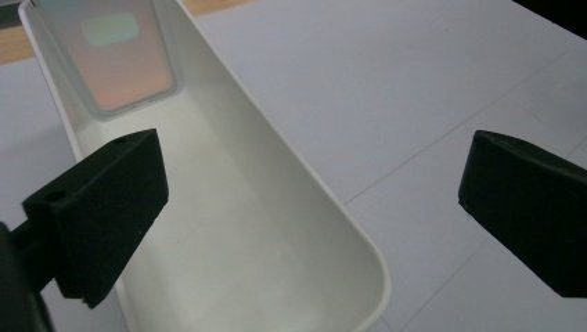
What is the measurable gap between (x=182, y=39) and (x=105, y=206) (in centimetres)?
21.6

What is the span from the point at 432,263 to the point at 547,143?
0.22 meters

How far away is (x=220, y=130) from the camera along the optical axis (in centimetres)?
25.6

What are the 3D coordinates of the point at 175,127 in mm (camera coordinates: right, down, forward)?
(-107, -34, 270)

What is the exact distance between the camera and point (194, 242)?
0.22 m

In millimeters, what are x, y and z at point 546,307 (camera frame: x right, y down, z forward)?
(189, 106, 224)

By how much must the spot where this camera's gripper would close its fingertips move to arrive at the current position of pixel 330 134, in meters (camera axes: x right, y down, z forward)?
(0.031, -0.026, 0.185)

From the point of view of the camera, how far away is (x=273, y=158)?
0.18 metres

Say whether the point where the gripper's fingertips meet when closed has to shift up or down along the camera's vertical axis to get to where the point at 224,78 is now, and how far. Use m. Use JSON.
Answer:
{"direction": "up", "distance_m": 0.053}

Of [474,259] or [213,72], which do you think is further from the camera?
[474,259]

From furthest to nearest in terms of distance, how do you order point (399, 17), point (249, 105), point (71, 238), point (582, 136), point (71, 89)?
point (399, 17), point (582, 136), point (71, 89), point (249, 105), point (71, 238)

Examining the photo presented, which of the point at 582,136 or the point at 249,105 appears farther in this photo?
the point at 582,136

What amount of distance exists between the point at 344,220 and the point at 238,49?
0.28 metres

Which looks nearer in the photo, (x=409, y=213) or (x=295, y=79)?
(x=409, y=213)

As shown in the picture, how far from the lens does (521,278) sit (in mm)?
235

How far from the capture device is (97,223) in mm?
63

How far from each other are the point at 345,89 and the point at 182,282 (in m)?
0.25

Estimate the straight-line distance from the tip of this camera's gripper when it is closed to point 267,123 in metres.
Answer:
0.07

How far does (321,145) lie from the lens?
0.28 meters

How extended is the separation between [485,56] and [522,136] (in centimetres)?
14.2

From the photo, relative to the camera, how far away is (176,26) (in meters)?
0.24

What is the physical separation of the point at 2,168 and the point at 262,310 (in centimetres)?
22.7

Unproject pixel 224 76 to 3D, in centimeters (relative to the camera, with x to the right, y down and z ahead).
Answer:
(-4.4, -5.8, 19.4)

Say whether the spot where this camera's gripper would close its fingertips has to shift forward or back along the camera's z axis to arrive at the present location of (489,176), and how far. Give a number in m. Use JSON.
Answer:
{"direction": "back", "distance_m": 0.029}

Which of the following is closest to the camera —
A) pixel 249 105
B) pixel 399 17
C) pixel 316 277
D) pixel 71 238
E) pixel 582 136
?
pixel 71 238

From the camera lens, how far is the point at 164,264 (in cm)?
20.5

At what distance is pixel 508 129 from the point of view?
329 mm
